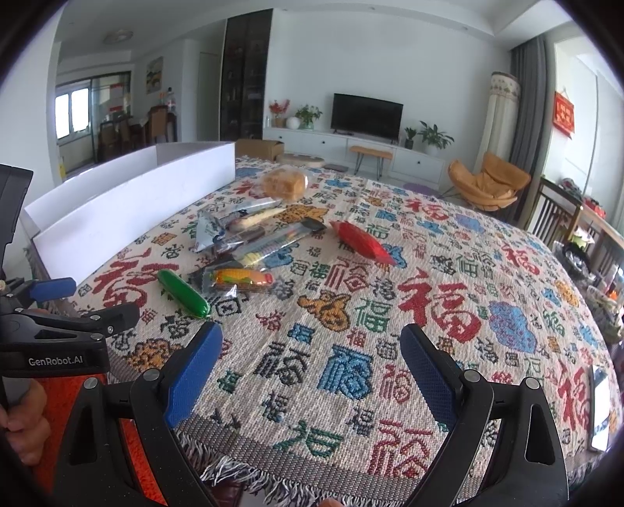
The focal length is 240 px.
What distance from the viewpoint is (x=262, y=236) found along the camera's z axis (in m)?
0.326

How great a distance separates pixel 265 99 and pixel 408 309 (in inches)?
134.89

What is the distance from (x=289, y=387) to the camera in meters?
0.171

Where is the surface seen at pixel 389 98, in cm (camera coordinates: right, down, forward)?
(99.0, -195.1, 234.9)

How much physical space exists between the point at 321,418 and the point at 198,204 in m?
0.433

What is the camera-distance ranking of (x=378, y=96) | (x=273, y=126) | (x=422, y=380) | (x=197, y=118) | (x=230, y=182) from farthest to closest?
(x=197, y=118) → (x=273, y=126) → (x=378, y=96) → (x=230, y=182) → (x=422, y=380)

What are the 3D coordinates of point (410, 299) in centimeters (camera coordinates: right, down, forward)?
(12.1, 4.9, 26.7)

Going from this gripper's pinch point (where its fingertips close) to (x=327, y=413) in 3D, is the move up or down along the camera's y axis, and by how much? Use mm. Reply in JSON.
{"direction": "down", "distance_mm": 81}

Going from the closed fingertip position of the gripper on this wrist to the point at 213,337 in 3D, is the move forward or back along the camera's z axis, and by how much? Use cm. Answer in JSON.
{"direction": "back", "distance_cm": 3.2}

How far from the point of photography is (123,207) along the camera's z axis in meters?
0.279

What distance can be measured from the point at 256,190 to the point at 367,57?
118.05 inches

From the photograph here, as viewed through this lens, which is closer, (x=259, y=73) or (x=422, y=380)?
(x=422, y=380)

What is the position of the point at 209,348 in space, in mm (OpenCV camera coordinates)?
(-42, 38, 91)

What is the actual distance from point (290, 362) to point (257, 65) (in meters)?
3.656

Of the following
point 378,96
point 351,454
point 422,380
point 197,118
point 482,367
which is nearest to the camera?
point 422,380

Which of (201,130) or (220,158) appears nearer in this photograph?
(220,158)

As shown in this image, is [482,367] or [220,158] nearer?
[482,367]

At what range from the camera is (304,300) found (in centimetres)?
25.2

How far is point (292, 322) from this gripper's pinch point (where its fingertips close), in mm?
103

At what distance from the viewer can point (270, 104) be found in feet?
9.262

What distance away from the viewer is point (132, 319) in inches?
5.18

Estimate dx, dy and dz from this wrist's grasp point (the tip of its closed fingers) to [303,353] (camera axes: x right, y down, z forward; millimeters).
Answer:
(-5, 47, 71)

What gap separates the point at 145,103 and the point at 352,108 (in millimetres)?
4184

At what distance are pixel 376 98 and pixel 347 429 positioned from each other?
3.190m

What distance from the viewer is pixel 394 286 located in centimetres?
28.6

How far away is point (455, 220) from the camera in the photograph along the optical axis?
499mm

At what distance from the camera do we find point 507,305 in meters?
0.262
